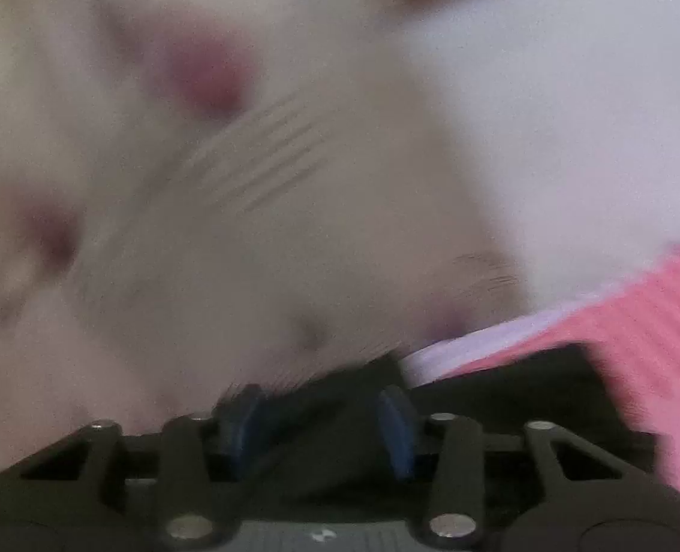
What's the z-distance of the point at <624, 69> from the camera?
I'd estimate 341 mm.
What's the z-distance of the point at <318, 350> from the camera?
I'd estimate 496 mm.
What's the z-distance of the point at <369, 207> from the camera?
I'd estimate 419 mm.
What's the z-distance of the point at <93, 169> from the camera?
I'd estimate 430 mm.
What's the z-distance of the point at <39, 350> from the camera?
I'd estimate 609 mm.
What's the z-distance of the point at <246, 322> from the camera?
I'd estimate 503 mm.
